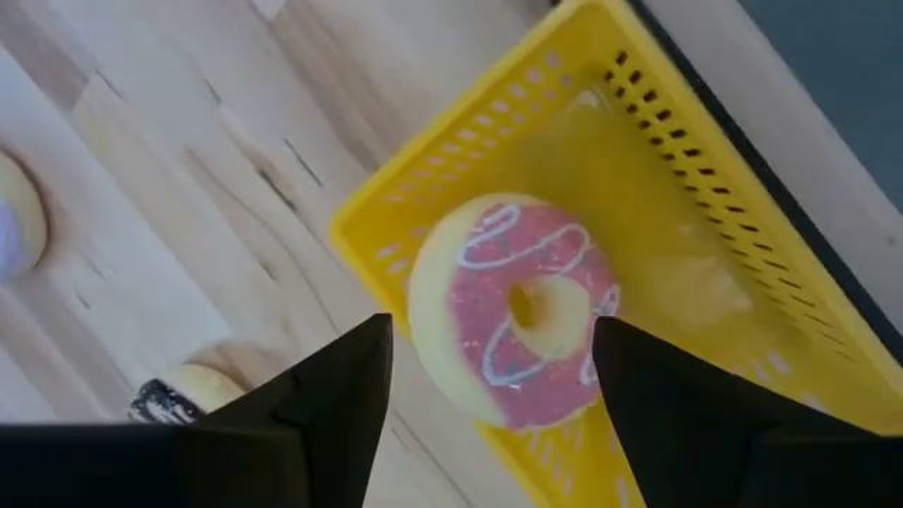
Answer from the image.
> Once the image is turned upside down by a half-turn rotation, is the pink-iced doughnut at <512, 289> on the right or left of the white frosted donut at <23, 220>?
left
> Which direction, left or right, must x grow across the image so that the pink-iced doughnut at <512, 289> gets a larger x than the white frosted donut at <23, 220>?
right
